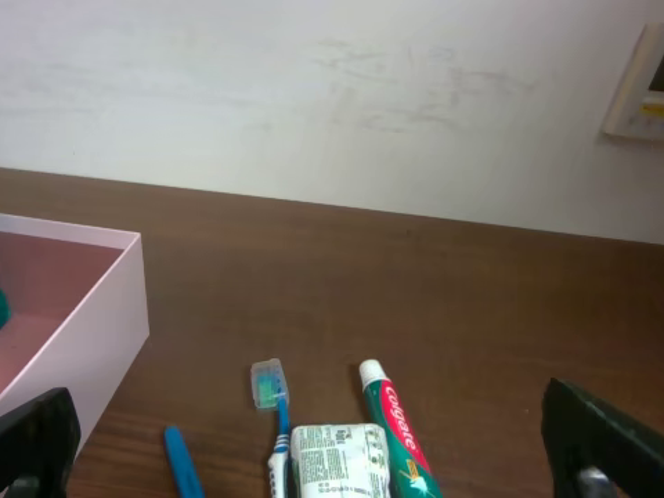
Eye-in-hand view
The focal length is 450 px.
[request] How should I move, left or right, to get my gripper in line with the red-and-green toothpaste tube?
[reply] Right, I think.
[request] how far is the red-and-green toothpaste tube off the gripper line vertically in the hand cam
[reply] 14.6 cm down in the tool frame.
[request] Distance from the jaw tips to the red-and-green toothpaste tube along the approach axis?
[reply] 14.6 cm or so.
